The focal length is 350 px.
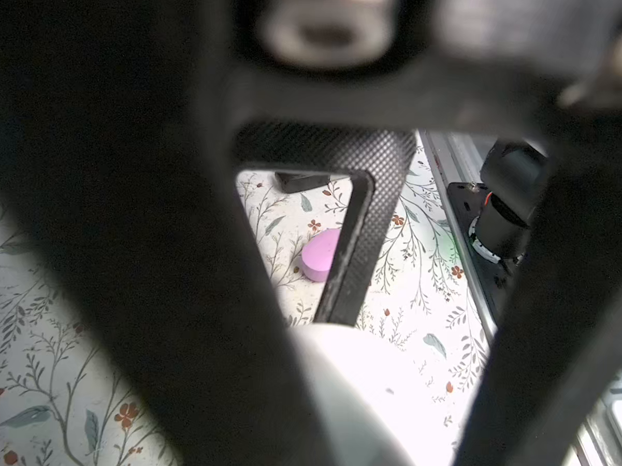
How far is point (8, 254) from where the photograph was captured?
0.384m

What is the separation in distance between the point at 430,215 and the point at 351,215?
36.6cm

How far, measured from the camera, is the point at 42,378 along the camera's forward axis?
1.029 feet

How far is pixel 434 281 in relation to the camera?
0.374m

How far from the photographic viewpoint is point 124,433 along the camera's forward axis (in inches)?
11.42

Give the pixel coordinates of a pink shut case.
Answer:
(321, 256)

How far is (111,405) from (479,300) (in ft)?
1.128

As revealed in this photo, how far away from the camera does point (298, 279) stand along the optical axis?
372 mm

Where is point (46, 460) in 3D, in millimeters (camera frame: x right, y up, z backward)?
(-180, -148, -281)

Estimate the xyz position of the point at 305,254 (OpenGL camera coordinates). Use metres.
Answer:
(-0.003, -0.020, -0.370)

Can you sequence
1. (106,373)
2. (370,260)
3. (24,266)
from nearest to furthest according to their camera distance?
(370,260) < (106,373) < (24,266)

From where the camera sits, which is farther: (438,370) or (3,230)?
(3,230)

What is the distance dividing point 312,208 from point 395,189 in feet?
1.116

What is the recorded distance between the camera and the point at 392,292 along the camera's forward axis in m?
0.365

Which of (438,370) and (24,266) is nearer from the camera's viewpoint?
(438,370)

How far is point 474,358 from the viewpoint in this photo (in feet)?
1.059

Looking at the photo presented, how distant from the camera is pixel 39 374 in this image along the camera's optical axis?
1.037ft
